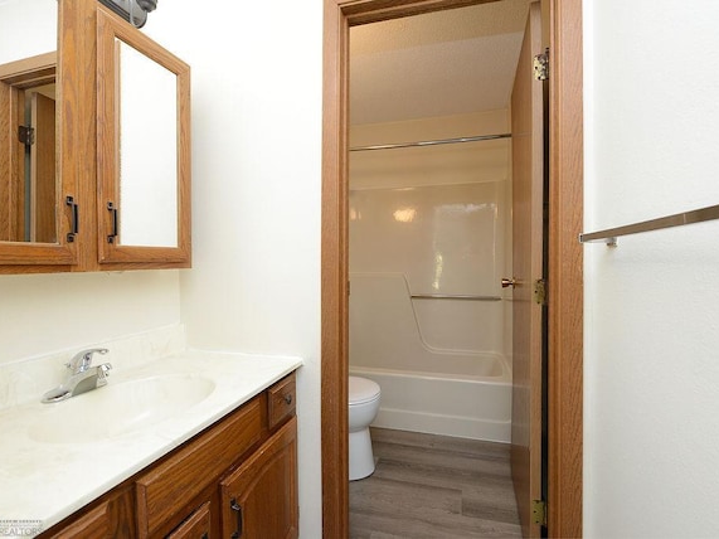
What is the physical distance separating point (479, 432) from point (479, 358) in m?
0.66

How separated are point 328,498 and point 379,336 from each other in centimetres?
171

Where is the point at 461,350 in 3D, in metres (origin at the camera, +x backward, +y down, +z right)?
(-2.80, 0.66, 0.84)

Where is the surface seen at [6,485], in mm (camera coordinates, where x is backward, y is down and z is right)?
(-573, 345, -561)

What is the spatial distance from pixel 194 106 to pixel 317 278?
0.83 m

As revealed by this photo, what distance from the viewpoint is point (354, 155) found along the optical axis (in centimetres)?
301

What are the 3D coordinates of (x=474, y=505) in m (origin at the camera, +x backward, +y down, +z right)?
(-1.62, 1.12, 0.54)

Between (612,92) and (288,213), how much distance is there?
1.03 meters

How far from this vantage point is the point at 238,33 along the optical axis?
1.31m

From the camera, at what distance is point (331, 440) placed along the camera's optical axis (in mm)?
1229

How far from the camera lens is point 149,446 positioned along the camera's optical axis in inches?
26.5

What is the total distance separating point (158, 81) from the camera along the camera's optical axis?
1110mm

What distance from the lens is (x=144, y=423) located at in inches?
40.7

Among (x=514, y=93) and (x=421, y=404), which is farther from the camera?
(x=421, y=404)

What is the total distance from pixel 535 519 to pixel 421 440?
3.60ft

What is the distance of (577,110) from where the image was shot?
3.33 ft

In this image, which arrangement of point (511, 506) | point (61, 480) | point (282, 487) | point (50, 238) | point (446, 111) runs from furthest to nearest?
point (446, 111) → point (511, 506) → point (282, 487) → point (50, 238) → point (61, 480)

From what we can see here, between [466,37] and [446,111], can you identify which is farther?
[446,111]

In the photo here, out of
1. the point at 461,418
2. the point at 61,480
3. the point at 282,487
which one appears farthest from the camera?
the point at 461,418

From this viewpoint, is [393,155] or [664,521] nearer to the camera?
[664,521]

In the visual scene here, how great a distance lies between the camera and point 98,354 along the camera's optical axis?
1095 mm

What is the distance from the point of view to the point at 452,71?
212 cm

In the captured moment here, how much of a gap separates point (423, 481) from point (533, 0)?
2.17 metres
